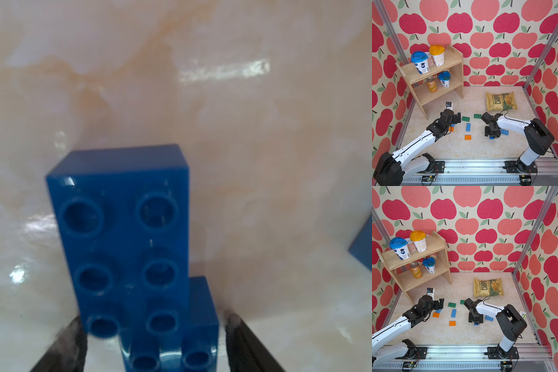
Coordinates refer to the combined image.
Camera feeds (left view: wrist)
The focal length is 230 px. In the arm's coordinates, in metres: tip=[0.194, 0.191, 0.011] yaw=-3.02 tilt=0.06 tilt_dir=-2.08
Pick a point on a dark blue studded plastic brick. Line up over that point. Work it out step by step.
Dark blue studded plastic brick: at (122, 221)
Spot straight below the gripper: (155, 331)
Offset right in the image ≈ -0.009 m
Offset up in the image ≈ 0.059 m
Image right, in the arm's axes = (cos(yaw), sin(yaw)) = (cos(-3.02), sin(-3.02)) = (-0.993, -0.121)
Image up, in the arm's axes = (-sin(yaw), cos(yaw)) = (0.121, -0.993)
Move = offset right × image right + offset up × image up = -0.009 × (-0.993, -0.121) + 0.059 × (0.121, -0.993) = (0.016, -0.057) m
Goal = tip + move = (0.194, 0.191) + (0.016, -0.057) = (0.210, 0.134) m
Length of the move = √(0.016² + (-0.057)²) = 0.059 m
Lined up before moving (within 0.02 m)? 0.059 ≥ 0.02, so no
